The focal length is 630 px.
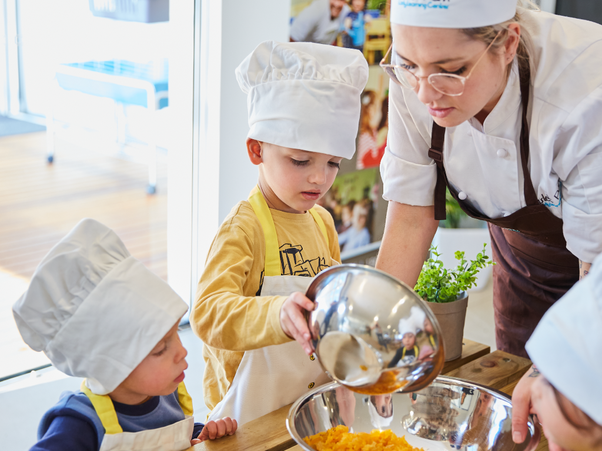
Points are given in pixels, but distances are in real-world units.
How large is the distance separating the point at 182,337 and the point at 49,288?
1.97 metres

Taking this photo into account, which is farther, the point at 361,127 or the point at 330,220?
the point at 361,127

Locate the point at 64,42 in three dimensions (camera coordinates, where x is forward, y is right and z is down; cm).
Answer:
(237, -87, -68)

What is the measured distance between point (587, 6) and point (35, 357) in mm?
3315

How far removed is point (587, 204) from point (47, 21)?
1.99 metres

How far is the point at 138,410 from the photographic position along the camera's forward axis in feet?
3.35

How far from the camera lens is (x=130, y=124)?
2665 mm

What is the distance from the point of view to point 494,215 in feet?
4.43

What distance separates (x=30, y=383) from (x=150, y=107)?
3.89 ft

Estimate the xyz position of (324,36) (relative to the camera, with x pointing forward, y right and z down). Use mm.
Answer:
(2707, 102, -807)

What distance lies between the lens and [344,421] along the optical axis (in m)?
1.06

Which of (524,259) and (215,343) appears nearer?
(215,343)

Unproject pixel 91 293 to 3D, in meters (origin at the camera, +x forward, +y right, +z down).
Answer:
(0.89, -0.29, 0.09)

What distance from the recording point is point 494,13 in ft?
3.41

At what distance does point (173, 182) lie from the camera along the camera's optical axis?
2.75 meters

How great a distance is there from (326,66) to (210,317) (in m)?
0.54

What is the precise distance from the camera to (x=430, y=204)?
4.50ft

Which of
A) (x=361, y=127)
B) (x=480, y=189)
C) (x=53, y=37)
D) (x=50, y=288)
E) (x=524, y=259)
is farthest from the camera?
(x=361, y=127)

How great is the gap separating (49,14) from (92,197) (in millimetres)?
744

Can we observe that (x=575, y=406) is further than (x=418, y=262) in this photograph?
No

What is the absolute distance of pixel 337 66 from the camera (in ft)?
4.12

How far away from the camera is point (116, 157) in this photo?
8.84 feet

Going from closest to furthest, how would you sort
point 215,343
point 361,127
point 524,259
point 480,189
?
point 215,343, point 480,189, point 524,259, point 361,127
